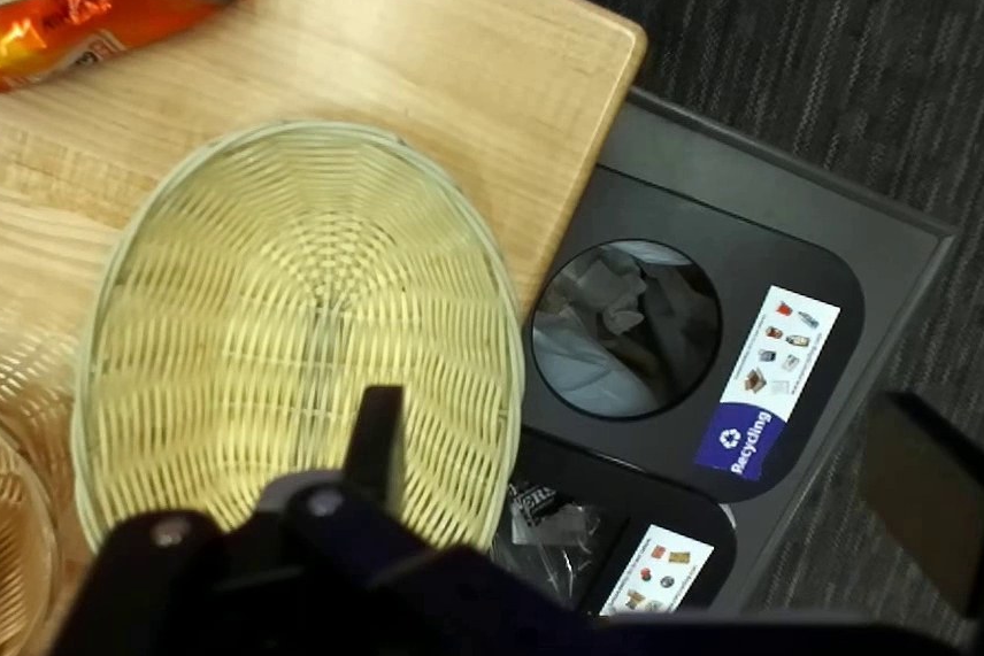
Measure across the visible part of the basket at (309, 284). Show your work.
Actual size ≈ 15.9 cm
Opposite edges: (87, 335), (520, 335)
Size in pixels = 520 - 87 = 433 px
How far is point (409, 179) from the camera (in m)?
0.310
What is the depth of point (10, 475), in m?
0.380
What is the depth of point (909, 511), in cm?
14.2
